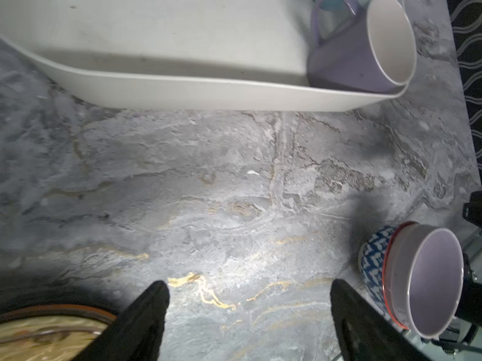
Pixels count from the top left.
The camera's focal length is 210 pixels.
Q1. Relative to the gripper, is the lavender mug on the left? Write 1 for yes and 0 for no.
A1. 0

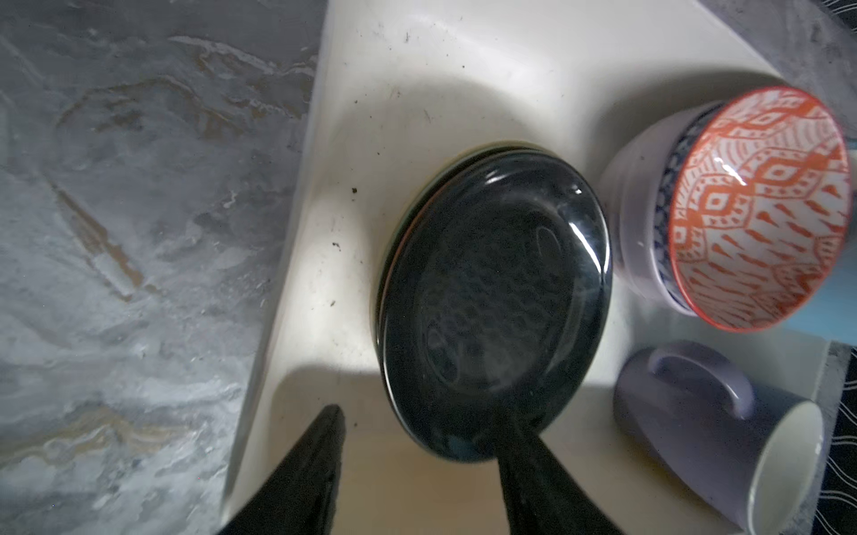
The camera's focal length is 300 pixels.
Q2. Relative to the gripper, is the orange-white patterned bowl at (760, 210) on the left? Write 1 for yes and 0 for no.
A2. 0

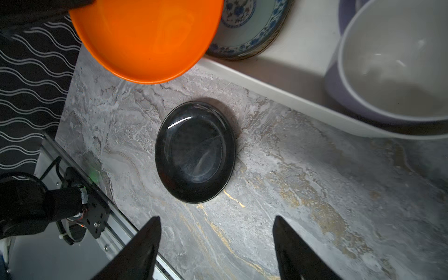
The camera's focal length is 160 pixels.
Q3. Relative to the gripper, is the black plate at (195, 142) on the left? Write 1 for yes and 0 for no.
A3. 1

